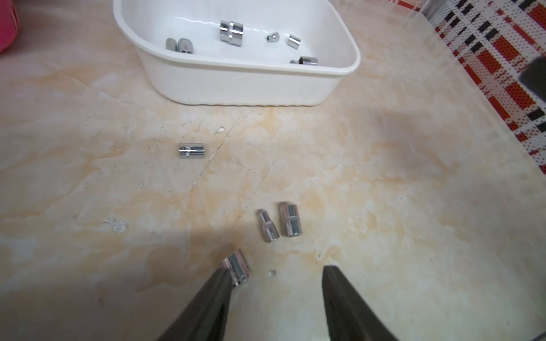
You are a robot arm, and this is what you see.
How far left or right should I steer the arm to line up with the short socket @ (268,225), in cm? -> 0.7 centimeters left to line up with the short socket @ (268,225).
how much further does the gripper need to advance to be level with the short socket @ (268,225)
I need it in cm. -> About 6.7 centimeters along the axis.
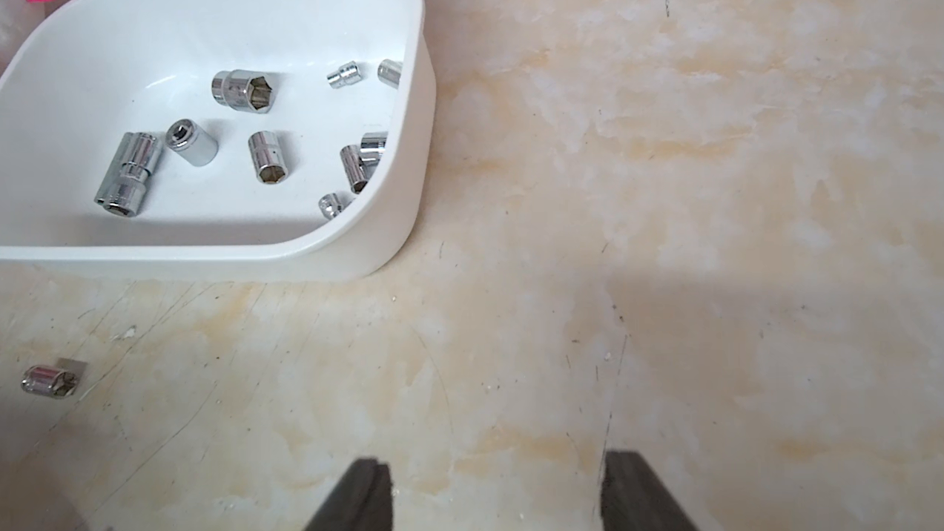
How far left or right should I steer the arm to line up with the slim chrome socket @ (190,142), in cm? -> 18.4 centimeters left to line up with the slim chrome socket @ (190,142).
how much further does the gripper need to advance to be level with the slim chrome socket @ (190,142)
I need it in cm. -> About 22.4 centimeters along the axis.
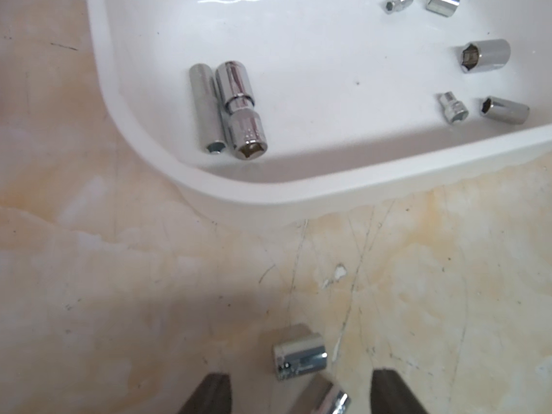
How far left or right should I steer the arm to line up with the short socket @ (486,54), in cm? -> 11.9 centimeters right to line up with the short socket @ (486,54).
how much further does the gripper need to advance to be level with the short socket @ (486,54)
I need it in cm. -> About 16.2 centimeters along the axis.
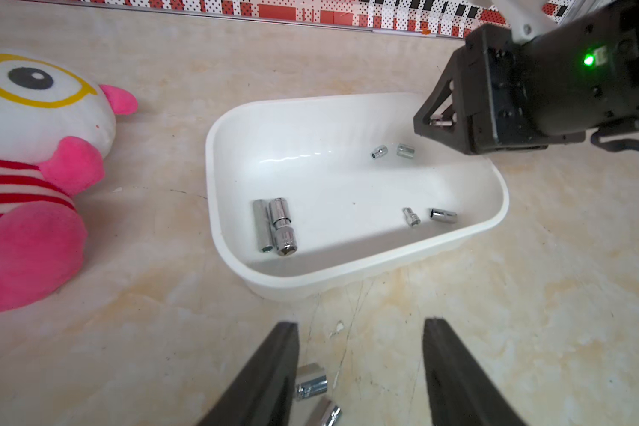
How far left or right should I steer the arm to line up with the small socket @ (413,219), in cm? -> 5.4 centimeters right to line up with the small socket @ (413,219).
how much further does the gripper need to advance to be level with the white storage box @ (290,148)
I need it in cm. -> About 21.7 centimeters along the axis.
